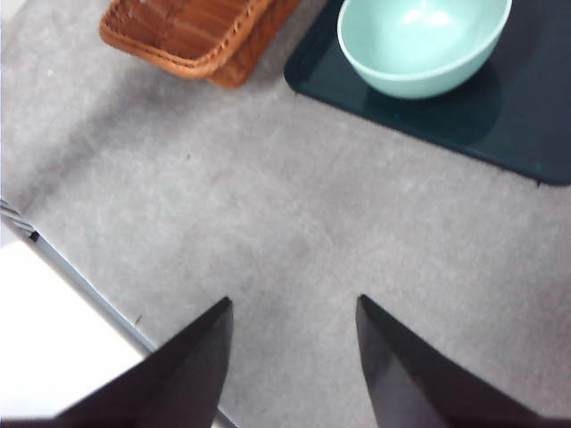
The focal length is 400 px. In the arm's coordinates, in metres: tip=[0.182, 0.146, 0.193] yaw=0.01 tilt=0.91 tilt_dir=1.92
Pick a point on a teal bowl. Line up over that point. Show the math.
Teal bowl: at (413, 48)
Where the gripper would land: (394, 367)
Error right in the image ≈ 0.047 m
Error up in the image ≈ 0.252 m
Image right, in the arm's axes = (cos(yaw), sin(yaw)) = (cos(0.01), sin(0.01)) = (1.000, 0.010)
Image up, in the arm's axes = (-sin(yaw), cos(yaw)) = (-0.010, 1.000)
Move = error right × image right + error up × image up = 0.047 × (1.000, 0.010) + 0.252 × (-0.010, 1.000) = (0.044, 0.252) m
Goal = tip + move = (0.182, 0.146) + (0.044, 0.252) = (0.226, 0.398) m
Length of the move = √(0.044² + 0.252²) = 0.256 m
Already lined up (within 0.02 m)? 0.256 ≥ 0.02, so no
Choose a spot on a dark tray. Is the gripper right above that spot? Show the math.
Dark tray: at (506, 118)
Where the gripper would land: (394, 367)
Error right in the image ≈ 0.101 m
Error up in the image ≈ 0.167 m
Image right, in the arm's axes = (cos(yaw), sin(yaw)) = (cos(0.01), sin(0.01)) = (1.000, 0.010)
Image up, in the arm's axes = (-sin(yaw), cos(yaw)) = (-0.010, 1.000)
Move = error right × image right + error up × image up = 0.101 × (1.000, 0.010) + 0.167 × (-0.010, 1.000) = (0.099, 0.168) m
Goal = tip + move = (0.182, 0.146) + (0.099, 0.168) = (0.281, 0.314) m
Length of the move = √(0.099² + 0.168²) = 0.195 m
Lined up (within 0.02 m)? 0.195 ≥ 0.02, so no
